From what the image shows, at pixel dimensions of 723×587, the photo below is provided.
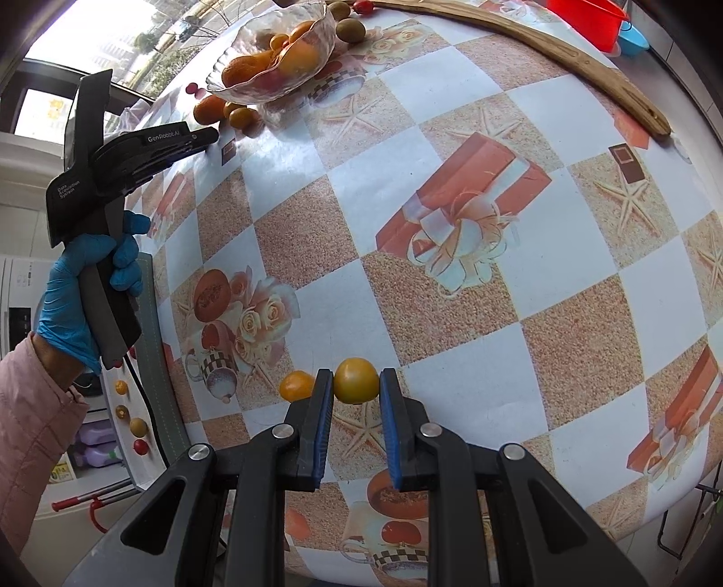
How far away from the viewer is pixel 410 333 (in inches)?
5.59

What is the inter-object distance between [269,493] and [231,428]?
0.179 m

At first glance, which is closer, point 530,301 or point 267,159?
point 530,301

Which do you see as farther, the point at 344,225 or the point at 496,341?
the point at 344,225

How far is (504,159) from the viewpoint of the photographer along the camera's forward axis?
0.120m

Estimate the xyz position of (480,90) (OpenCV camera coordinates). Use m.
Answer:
(0.080, -0.139, 0.122)

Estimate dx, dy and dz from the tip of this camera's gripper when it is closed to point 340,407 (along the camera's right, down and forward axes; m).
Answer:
(-0.010, 0.022, 0.029)

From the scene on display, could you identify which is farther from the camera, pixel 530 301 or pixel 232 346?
pixel 232 346

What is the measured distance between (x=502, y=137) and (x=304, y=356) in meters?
0.178

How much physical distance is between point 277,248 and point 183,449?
22.0 cm

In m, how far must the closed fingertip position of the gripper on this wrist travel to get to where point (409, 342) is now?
0.036

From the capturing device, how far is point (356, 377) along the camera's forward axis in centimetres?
11.2

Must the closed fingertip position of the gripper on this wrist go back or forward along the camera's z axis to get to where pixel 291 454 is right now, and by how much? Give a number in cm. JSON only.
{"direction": "back", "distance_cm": 6.0}

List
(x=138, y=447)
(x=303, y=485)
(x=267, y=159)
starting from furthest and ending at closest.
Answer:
(x=138, y=447)
(x=267, y=159)
(x=303, y=485)

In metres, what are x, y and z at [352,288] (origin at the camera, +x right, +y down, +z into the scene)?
(-0.001, -0.011, 0.155)

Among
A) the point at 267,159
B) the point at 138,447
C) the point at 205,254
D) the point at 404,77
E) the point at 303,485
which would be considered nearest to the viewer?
the point at 303,485

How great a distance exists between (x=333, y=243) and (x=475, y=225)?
0.081 metres

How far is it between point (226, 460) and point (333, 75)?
9.97 inches

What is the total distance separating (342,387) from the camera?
113 mm

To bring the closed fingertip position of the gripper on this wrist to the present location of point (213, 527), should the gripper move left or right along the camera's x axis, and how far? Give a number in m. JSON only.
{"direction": "left", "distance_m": 0.036}

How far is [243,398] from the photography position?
0.191 metres

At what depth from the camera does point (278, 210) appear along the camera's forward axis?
17.9 centimetres

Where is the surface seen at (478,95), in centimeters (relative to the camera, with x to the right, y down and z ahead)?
(7.8, -13.4, 12.2)

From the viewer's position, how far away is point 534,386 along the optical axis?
0.114m

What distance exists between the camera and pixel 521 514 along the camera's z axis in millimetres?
39

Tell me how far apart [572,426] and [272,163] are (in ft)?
0.852

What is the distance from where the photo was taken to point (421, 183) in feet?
0.458
